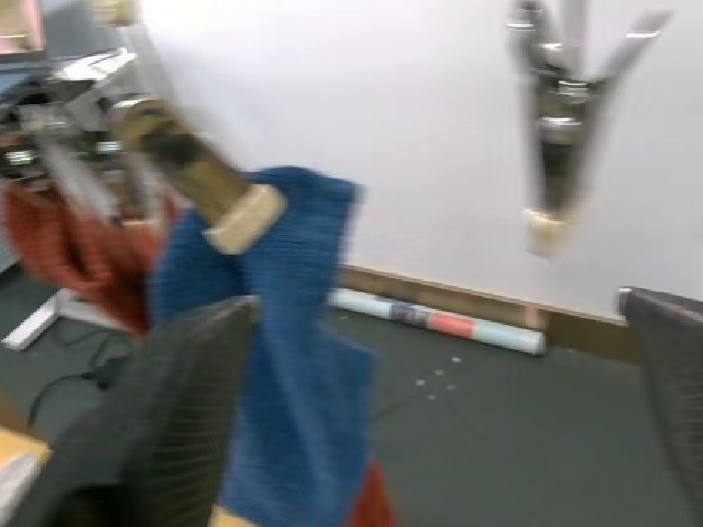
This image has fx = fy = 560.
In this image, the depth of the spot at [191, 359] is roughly 3.1 inches.
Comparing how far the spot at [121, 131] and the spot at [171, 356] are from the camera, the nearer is the spot at [171, 356].
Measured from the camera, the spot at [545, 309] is 42.6 inches away.
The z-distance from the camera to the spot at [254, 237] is 7.8 inches.
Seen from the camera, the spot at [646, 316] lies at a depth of 3.7 inches.
